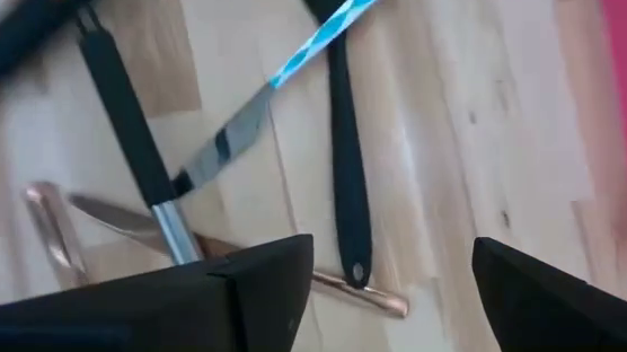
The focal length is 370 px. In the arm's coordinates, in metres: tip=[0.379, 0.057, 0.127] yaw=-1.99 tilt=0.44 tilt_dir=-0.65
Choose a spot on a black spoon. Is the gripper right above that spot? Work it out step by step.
Black spoon: at (355, 217)
Spot straight below the gripper: (354, 230)
Offset right in the image ≈ 0.001 m
Offset up in the image ≈ 0.009 m
Image right, in the arm's axes = (cos(yaw), sin(yaw)) = (cos(-1.99), sin(-1.99)) = (-0.407, -0.913)
Image up, in the arm's axes = (-sin(yaw), cos(yaw)) = (0.913, -0.407)
Move = offset right * image right + offset up * image up = 0.001 * (-0.407, -0.913) + 0.009 * (0.913, -0.407) = (0.008, -0.005) m
Target = tip + move = (0.379, 0.057) + (0.008, -0.005) = (0.387, 0.052) m
Length of the move = sqrt(0.008^2 + (-0.005)^2) = 0.009 m
Lined up (within 0.02 m)? 0.009 < 0.02, so yes
